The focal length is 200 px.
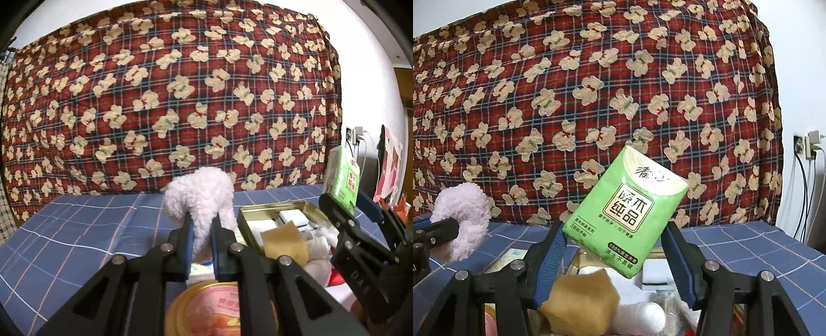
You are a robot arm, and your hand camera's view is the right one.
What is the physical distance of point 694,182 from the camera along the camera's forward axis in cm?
52.1

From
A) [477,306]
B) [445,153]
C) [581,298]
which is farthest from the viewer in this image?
[445,153]

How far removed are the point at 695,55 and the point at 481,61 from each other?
25.81 inches

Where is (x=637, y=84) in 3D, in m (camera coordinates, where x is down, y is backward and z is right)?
(-0.216, -0.487, 0.048)

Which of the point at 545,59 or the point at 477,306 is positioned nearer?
the point at 477,306

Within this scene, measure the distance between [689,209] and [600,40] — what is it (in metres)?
0.534

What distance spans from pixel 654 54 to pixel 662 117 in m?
0.176

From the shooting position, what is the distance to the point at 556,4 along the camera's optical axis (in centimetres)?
45.3

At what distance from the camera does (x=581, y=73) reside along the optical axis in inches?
18.11

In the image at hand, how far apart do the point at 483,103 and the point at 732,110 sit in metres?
0.701

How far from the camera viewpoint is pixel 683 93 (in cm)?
50.3

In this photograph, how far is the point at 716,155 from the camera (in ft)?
1.684

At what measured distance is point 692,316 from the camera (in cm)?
14.7

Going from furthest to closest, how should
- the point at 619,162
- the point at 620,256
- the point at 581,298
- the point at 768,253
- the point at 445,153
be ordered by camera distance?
the point at 445,153 → the point at 768,253 → the point at 581,298 → the point at 619,162 → the point at 620,256

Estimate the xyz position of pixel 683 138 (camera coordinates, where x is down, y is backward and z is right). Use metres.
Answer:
(-0.079, -0.514, 0.171)

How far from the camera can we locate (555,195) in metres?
0.495

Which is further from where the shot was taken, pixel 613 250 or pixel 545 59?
pixel 545 59

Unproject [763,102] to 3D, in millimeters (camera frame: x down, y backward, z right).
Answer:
(-209, -493, 459)

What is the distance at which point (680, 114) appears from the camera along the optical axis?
0.510 metres

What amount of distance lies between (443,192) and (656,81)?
1.675ft

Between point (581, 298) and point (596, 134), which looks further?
point (596, 134)

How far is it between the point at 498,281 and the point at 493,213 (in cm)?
53.9

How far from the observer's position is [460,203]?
0.434 feet
